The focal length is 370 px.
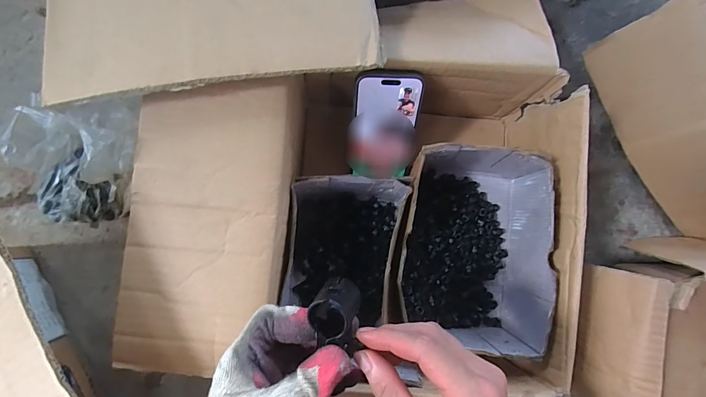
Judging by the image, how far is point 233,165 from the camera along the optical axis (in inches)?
13.50

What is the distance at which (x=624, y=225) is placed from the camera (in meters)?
0.512

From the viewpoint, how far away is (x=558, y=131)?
40.8 cm

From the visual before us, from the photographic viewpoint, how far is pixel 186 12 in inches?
13.00

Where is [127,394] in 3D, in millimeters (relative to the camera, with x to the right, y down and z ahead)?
(-272, 236, 447)

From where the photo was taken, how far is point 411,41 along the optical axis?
380 millimetres

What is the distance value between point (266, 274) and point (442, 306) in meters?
0.222

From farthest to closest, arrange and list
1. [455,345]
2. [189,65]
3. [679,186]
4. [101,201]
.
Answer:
[679,186] > [101,201] > [189,65] > [455,345]

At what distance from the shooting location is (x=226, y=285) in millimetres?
331

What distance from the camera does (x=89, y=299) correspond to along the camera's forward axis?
1.505 feet

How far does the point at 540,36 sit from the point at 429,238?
248mm

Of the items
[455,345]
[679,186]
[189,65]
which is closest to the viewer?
[455,345]

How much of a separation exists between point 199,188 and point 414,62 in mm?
240

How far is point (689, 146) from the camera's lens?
0.458m

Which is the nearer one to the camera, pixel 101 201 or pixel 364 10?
pixel 364 10

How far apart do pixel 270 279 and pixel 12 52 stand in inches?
18.27

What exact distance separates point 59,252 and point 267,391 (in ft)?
1.229

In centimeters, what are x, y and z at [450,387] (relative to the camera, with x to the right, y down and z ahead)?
(5.9, 11.4, 22.3)

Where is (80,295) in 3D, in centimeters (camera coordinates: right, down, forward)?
(-33.8, 12.0, 45.9)

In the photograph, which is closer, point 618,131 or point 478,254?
point 478,254

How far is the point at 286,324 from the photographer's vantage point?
0.898 feet

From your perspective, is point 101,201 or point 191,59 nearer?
point 191,59

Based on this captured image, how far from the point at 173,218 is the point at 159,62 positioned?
137 millimetres
